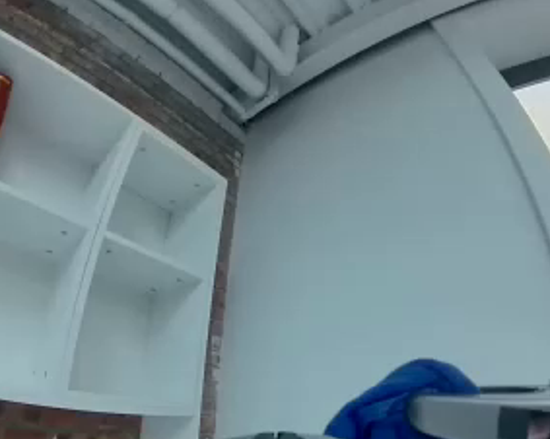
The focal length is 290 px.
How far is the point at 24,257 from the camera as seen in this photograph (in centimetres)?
57.4

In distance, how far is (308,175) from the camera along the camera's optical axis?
3.949ft

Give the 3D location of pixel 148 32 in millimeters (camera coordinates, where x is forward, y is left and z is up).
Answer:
(1120, 507, 794)

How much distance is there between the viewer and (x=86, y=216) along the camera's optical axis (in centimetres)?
56.9

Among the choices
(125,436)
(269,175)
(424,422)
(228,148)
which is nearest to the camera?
(424,422)

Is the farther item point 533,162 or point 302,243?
point 302,243

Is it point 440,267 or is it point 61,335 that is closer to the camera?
point 61,335

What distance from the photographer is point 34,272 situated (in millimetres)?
579

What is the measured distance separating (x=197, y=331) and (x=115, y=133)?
21.31 inches

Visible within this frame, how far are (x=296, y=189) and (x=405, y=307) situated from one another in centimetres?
65.7

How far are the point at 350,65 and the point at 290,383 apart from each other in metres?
1.477

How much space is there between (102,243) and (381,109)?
3.564 feet

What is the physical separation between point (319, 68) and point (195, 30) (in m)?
0.592

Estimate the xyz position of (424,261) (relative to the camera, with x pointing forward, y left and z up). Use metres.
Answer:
(0.748, -0.410, -0.102)

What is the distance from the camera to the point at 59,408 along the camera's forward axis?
20.68 inches

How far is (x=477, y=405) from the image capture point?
0.124 metres

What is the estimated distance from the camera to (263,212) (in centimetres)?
125.8

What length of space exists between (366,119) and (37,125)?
3.622ft

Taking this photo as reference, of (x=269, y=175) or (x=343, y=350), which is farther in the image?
(x=269, y=175)

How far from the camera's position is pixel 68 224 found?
494mm

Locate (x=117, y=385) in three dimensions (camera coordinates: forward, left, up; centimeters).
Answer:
(62.5, 41.8, -41.3)

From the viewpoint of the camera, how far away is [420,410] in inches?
5.91

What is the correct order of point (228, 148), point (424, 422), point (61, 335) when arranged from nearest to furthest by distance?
point (424, 422)
point (61, 335)
point (228, 148)
